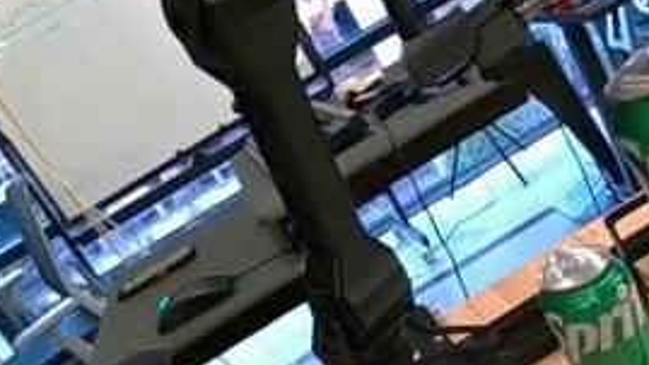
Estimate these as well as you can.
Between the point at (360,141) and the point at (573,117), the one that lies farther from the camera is the point at (360,141).
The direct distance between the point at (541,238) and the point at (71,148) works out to 195.9 cm.
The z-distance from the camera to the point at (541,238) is 281.7 cm.
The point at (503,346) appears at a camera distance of 69.0 cm.
